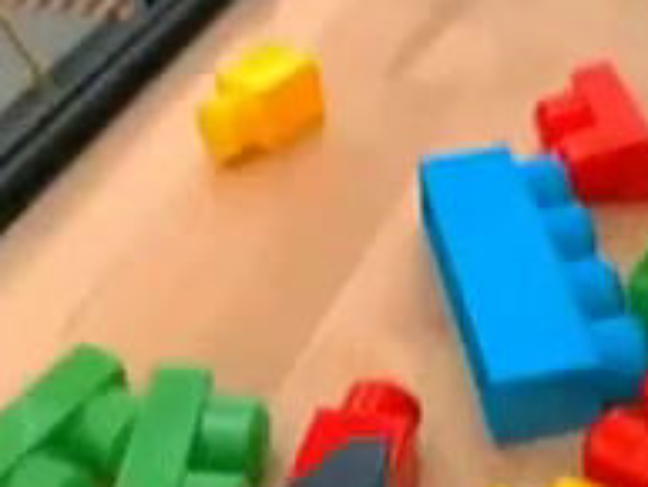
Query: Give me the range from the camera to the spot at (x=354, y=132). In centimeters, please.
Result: 52.1 centimeters.
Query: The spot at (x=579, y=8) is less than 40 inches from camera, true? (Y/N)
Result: Y.
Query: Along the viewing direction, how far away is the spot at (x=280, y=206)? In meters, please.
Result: 0.484 meters.
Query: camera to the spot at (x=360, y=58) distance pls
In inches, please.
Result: 22.5 inches.
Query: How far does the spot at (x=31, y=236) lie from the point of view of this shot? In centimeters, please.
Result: 49.0 centimeters.
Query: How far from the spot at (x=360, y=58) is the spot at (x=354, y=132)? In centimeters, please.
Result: 6.8 centimeters.
